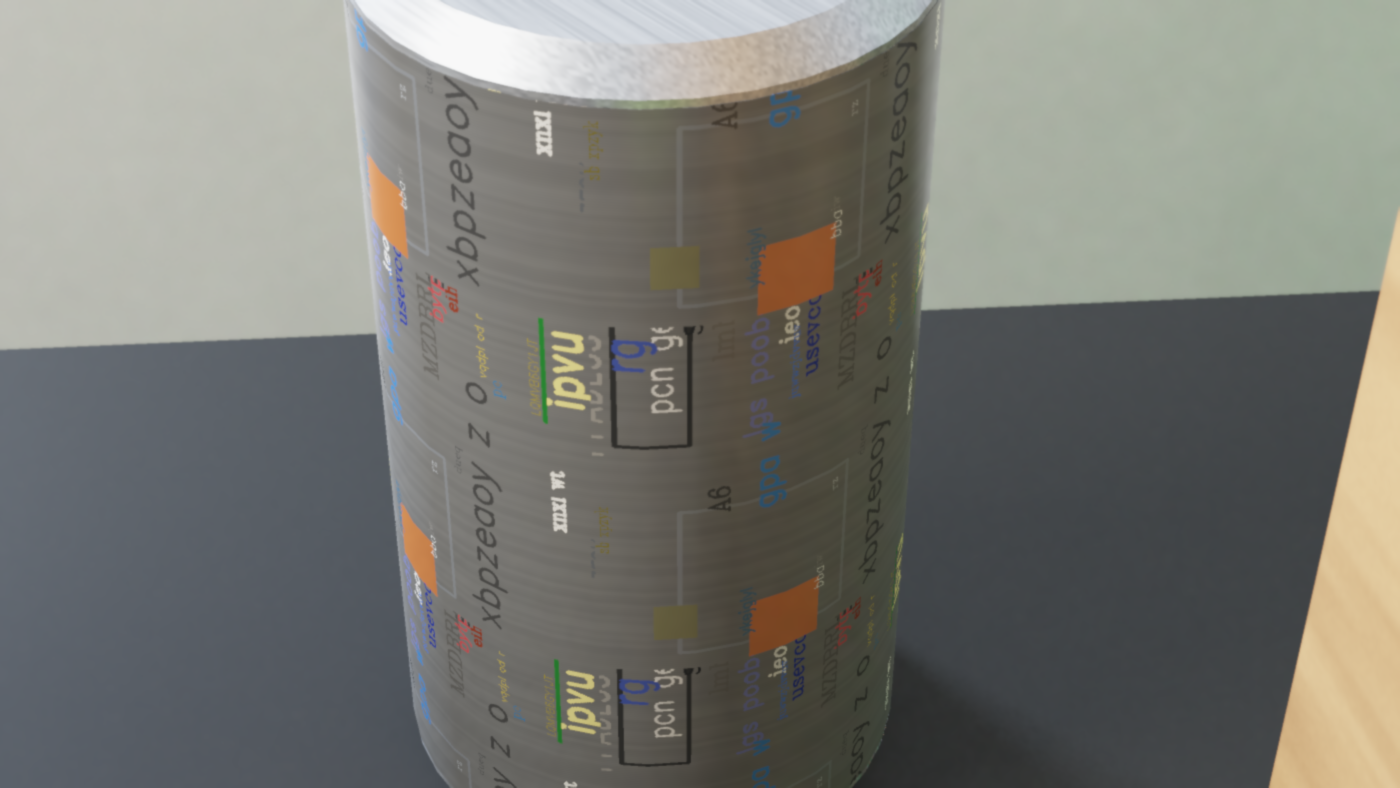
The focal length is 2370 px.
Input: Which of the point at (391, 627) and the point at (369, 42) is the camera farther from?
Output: The point at (391, 627)
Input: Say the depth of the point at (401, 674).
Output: 337 mm
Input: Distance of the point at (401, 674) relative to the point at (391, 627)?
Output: 10 mm
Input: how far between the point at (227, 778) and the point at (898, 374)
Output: 112 mm
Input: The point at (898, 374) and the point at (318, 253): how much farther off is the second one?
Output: 385 mm
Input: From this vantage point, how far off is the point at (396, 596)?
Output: 349 mm
